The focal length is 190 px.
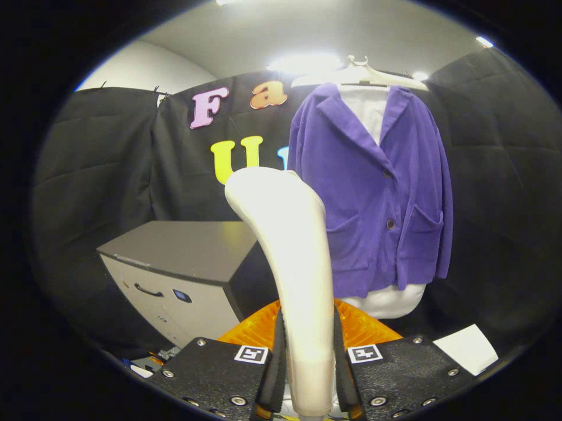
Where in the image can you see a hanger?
[361,75]

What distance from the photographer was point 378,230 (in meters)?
0.356

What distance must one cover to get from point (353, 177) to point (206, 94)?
3.715 ft

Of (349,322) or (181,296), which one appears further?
(181,296)

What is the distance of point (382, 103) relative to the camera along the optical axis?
0.320m

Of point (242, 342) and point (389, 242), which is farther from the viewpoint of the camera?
point (389, 242)

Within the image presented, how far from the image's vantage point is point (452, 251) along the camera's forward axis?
1.917 ft

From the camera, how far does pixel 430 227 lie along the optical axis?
1.073ft

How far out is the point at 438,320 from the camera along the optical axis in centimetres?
54.4

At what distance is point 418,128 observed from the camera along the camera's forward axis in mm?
296

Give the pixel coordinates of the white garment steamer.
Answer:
(291, 263)

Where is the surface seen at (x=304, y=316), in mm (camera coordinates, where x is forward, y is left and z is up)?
(98, -12, -73)

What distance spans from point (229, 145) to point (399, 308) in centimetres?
112.7

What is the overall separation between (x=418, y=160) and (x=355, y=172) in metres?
0.148

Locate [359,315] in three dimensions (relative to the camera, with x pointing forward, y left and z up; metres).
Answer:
(0.097, -0.048, -0.077)

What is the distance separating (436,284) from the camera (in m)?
0.646

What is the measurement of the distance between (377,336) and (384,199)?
337 mm

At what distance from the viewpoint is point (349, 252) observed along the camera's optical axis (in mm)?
377
